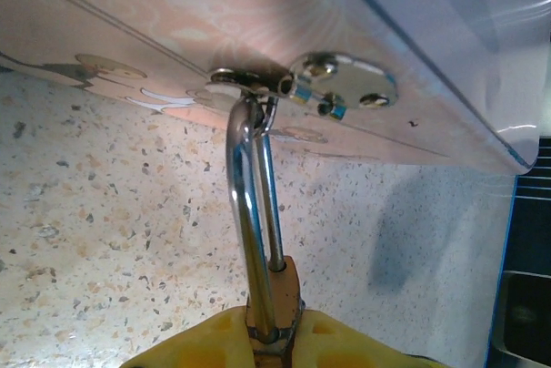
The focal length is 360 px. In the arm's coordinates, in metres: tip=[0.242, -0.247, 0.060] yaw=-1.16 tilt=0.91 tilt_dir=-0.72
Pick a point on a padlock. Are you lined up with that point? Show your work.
Padlock: at (279, 281)
Spot straight below the gripper: (171, 286)
Error right in the picture ≈ 0.002 m
Error up in the picture ≈ 0.014 m
Picture right, in the arm's axes = (cos(yaw), sin(yaw)) = (cos(-1.16), sin(-1.16)) = (0.399, -0.917)
Picture up, in the arm's axes = (-sin(yaw), cos(yaw)) = (0.917, 0.399)
Move = error right × picture right + error up × picture up = 0.002 × (0.399, -0.917) + 0.014 × (0.917, 0.399) = (0.014, 0.004) m
Goal = tip + move = (0.242, -0.247) + (0.014, 0.004) = (0.256, -0.243) m
Distance to move = √(0.014² + 0.004²) = 0.015 m
Lined up (within 0.02 m)? 0.015 < 0.02, so yes
